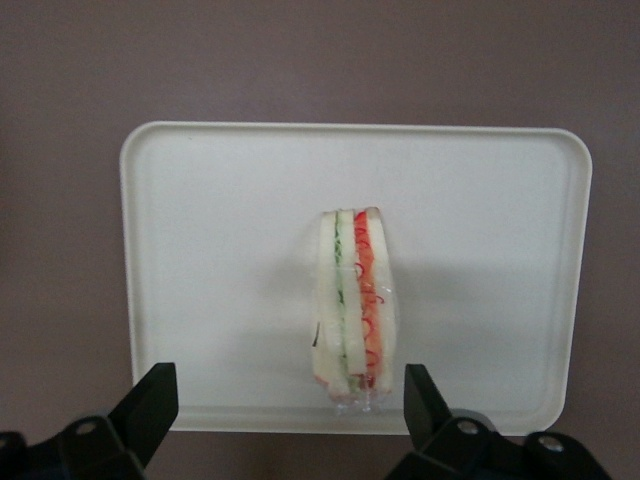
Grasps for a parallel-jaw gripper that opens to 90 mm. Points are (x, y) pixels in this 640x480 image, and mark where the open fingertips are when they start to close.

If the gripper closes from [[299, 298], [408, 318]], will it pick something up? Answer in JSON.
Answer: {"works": true}

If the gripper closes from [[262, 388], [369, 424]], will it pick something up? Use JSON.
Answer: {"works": false, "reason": "misses"}

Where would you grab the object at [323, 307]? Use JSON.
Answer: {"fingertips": [[301, 303], [405, 305]]}

